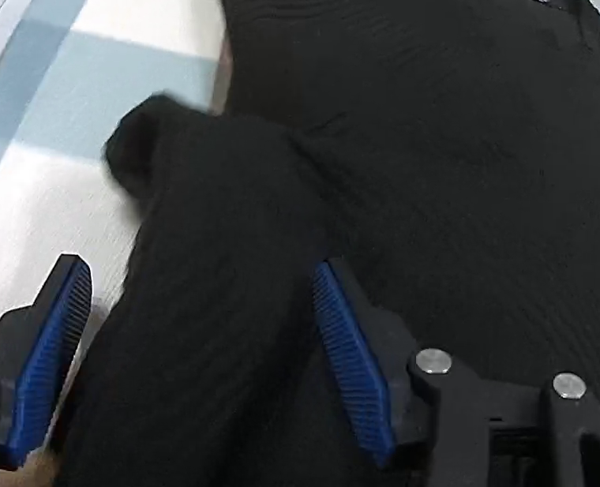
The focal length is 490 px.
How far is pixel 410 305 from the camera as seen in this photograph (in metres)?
0.15

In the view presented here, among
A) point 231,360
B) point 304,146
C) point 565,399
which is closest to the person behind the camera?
point 565,399

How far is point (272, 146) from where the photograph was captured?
0.510ft

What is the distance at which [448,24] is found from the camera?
266 mm

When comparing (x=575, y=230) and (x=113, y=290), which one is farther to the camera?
(x=575, y=230)

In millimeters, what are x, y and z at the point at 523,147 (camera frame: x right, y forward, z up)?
(115, 225, 42)

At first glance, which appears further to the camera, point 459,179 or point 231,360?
point 459,179

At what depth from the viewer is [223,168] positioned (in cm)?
14.0

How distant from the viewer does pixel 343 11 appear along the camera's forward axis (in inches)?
9.23

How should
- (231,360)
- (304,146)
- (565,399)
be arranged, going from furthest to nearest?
(304,146)
(231,360)
(565,399)

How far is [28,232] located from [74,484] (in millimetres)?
83

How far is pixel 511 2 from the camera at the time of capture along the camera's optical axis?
335mm

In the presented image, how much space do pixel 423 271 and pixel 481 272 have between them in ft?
0.09

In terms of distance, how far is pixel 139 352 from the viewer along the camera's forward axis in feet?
0.36

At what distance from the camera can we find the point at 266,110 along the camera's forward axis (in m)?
0.18

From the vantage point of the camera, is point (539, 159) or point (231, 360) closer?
point (231, 360)

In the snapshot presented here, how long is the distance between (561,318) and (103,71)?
0.21m

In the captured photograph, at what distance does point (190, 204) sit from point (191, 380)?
4.7 centimetres

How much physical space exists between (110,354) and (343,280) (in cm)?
5.6

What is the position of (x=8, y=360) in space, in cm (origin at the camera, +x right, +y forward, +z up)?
(-4.8, 7.2, -2.3)

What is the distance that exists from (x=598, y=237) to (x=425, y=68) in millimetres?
124

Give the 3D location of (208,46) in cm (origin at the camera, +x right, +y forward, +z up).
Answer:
(-3.9, 20.0, 8.7)

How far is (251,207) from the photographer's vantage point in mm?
138
